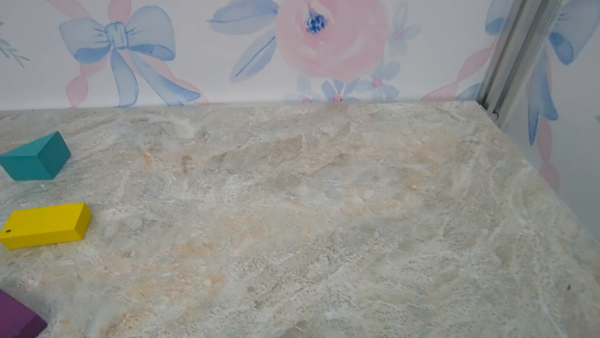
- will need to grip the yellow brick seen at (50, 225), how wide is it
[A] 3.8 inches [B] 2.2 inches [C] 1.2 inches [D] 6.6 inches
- C
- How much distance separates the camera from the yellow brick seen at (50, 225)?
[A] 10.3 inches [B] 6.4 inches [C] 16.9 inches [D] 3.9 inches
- A
